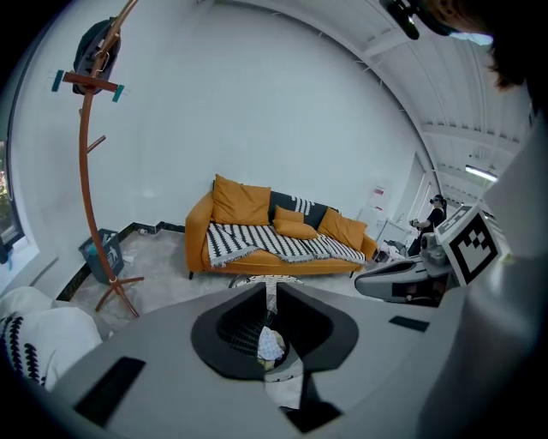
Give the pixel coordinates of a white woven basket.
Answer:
[249,279]

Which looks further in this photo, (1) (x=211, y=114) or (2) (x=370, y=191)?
(2) (x=370, y=191)

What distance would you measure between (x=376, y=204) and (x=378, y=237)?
3.728ft

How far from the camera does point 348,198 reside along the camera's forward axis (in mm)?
1603

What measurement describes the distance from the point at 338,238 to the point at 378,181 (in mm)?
1256

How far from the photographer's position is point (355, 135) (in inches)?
49.44

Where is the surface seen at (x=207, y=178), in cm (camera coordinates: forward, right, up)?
(109.5, -58.5, 38.1)

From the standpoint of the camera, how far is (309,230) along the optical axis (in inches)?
42.47

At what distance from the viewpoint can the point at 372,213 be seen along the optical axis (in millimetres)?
1586

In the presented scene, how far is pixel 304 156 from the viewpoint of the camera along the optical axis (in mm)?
1234

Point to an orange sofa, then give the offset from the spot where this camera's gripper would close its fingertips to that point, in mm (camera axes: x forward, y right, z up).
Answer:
(198,237), offset (537, -404, -40)

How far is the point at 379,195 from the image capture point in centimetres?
149.7

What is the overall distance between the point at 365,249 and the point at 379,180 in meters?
1.238

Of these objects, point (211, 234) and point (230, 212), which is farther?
point (230, 212)

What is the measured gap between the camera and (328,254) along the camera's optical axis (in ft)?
3.271

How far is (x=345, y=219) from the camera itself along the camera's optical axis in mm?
1364

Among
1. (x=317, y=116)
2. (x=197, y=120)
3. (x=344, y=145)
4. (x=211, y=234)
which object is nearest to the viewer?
(x=211, y=234)

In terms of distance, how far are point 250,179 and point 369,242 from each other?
54.86 inches

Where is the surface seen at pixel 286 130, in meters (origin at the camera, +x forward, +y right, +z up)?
(1.084, 0.146, 0.849)

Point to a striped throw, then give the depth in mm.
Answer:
[256,245], 814 mm

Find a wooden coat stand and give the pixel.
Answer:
[83, 153]
